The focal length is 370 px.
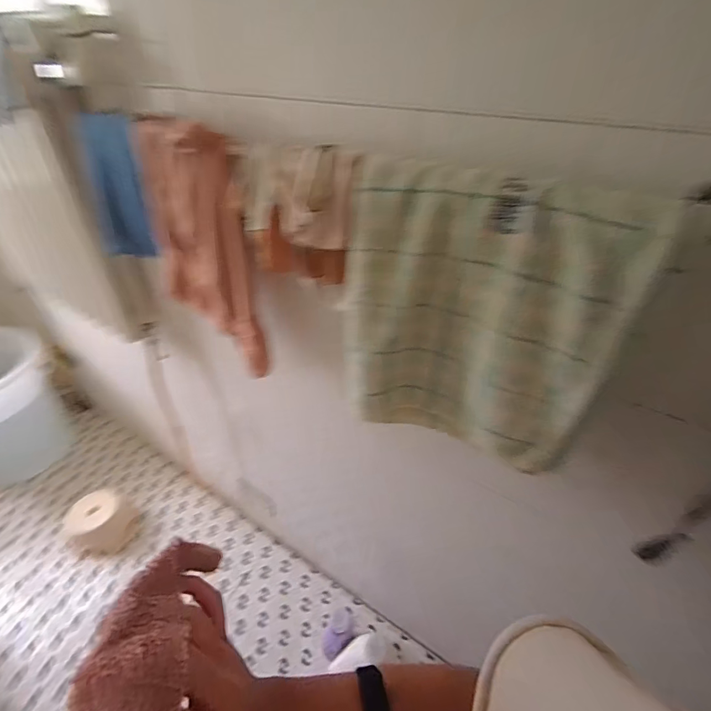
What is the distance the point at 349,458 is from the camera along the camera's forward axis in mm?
1240

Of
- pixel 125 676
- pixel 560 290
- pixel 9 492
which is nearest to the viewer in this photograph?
pixel 125 676

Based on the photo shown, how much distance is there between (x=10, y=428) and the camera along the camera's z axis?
155.4 cm

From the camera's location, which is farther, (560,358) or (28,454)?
(28,454)

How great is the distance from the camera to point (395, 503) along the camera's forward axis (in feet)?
3.936

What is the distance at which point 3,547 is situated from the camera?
54.85 inches

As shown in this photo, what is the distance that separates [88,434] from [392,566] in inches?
59.60

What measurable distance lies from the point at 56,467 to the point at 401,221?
2004 millimetres

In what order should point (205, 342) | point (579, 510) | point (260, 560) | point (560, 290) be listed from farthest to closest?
point (260, 560)
point (205, 342)
point (579, 510)
point (560, 290)

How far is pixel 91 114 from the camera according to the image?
2.361 ft

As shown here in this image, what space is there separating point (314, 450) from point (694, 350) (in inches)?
42.24

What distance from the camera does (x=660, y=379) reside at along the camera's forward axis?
1.539 ft

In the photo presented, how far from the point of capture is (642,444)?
0.537m

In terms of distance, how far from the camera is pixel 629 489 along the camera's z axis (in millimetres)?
598

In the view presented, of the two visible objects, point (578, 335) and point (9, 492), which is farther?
point (9, 492)

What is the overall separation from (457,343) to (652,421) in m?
0.295

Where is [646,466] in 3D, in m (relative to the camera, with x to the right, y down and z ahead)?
(0.428, 0.162, 0.547)

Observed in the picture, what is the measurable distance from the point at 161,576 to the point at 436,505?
0.965m

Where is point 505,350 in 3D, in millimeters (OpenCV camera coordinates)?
(178, -7, 438)

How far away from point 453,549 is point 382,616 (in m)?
0.402

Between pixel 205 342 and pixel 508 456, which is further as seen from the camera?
pixel 205 342

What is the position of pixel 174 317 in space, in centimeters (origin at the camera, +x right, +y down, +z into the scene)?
(-49.0, -10.4, 99.1)

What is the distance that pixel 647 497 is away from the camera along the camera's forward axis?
569 millimetres
